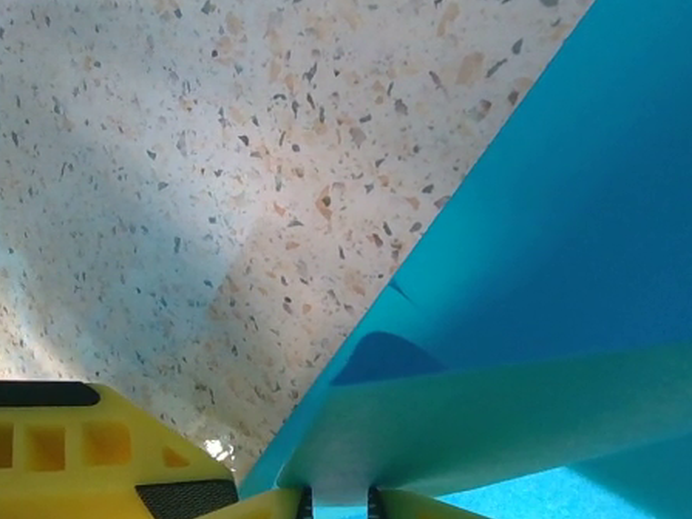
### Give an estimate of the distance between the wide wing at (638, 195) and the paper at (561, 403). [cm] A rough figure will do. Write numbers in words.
Three centimetres.

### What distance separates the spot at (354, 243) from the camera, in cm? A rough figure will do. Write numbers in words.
Twelve centimetres.

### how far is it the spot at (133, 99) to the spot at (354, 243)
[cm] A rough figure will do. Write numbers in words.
Seven centimetres.

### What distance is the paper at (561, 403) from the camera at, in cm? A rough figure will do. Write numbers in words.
Nine centimetres.

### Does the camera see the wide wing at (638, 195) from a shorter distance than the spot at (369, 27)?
Yes.

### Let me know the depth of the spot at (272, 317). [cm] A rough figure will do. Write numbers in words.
Thirteen centimetres.

